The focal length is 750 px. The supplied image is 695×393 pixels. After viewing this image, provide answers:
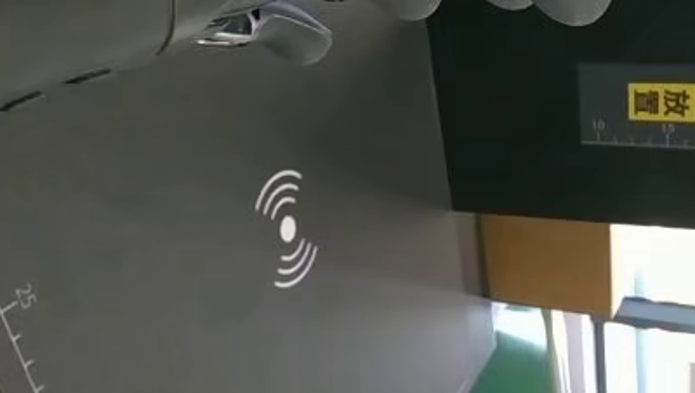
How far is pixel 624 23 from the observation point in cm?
38.6

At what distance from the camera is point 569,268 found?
54.4 cm

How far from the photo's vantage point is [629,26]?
1.263 ft

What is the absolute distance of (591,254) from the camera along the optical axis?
0.535 metres

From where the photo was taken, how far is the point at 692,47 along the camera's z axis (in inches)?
14.63
